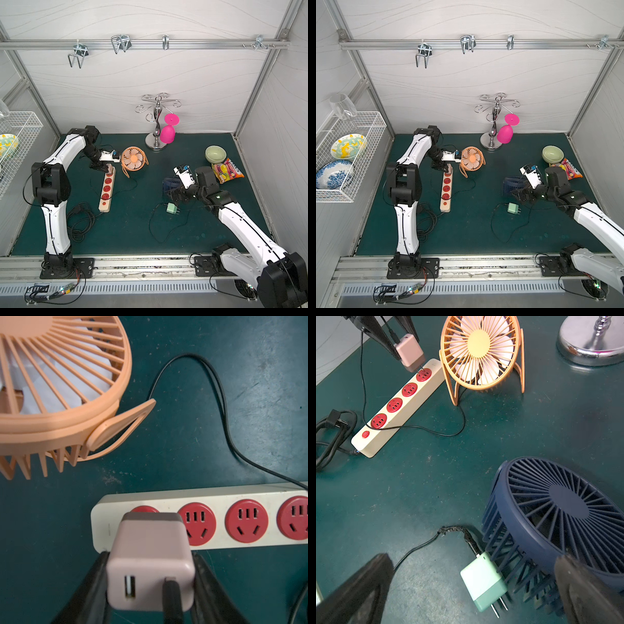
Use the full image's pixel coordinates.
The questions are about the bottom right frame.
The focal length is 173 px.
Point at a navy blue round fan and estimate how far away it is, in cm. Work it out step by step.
Position in the image: (568, 507)
Endpoints: (488, 552), (618, 508)
Span in pixels = √((618 - 488)² + (552 - 508)²) = 137 px
True span ≈ 14.1 cm
Distance from the camera = focal length × true span / span in pixels = 173 × 14.1 / 137 = 17.8 cm
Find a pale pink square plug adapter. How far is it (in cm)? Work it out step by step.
Position in the image: (409, 353)
Endpoints: (400, 358), (420, 347)
Span in pixels = √((420 - 400)² + (358 - 347)²) = 23 px
True span ≈ 4.0 cm
Distance from the camera = focal length × true span / span in pixels = 173 × 4.0 / 23 = 30.1 cm
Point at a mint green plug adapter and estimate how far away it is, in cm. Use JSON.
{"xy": [483, 582], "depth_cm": 20.4}
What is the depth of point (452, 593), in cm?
23.2
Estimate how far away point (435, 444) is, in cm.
34.0
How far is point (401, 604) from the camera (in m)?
0.239
